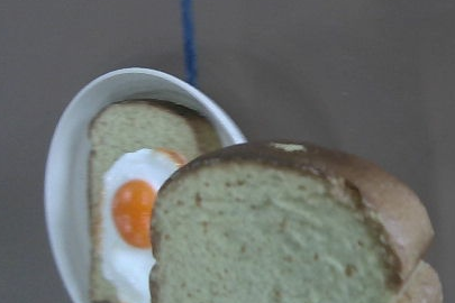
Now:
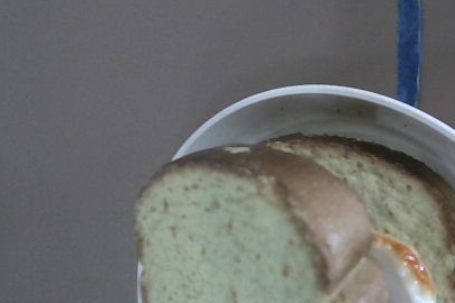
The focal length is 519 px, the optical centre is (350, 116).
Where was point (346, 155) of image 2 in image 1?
[148, 108]
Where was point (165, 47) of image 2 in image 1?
[63, 54]
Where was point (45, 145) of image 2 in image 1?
out of view
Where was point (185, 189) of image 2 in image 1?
moved
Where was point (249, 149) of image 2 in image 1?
moved
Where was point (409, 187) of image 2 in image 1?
[179, 122]
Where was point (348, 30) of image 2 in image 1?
[160, 37]
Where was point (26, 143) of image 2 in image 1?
out of view
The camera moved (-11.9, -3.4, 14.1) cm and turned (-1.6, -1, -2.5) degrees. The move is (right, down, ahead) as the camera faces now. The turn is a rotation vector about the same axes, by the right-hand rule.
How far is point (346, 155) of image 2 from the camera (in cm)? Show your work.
Match in image 1: (148, 108)
Lens distortion: small
Corrected for the turn = (148, 108) rotated by (1.6, 1, 2.5) degrees = (159, 85)
Parallax in x = 159 - 346 = -187 px
Pixels from centre = 159 - 350 = -191 px
Depth = (focal length * move right - pixels from centre * move ahead) / parallax = (519 * (-11.9) - (-191) * 14.1) / (-187) = (-6176.1 - (-2693.1)) / (-187) = -3483 / (-187) = 18.6 cm
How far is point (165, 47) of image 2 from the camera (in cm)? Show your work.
Match in image 1: (63, 54)
Lens distortion: small
Corrected for the turn = (63, 54) rotated by (1.6, 1, 2.5) degrees = (77, 28)
Parallax in x = 77 - 165 = -88 px
Pixels from centre = 77 - 350 = -273 px
Depth = (focal length * move right - pixels from centre * move ahead) / parallax = (519 * (-11.9) - (-273) * 14.1) / (-88) = (-6176.1 - (-3849.3)) / (-88) = -2326.8 / (-88) = 26.4 cm
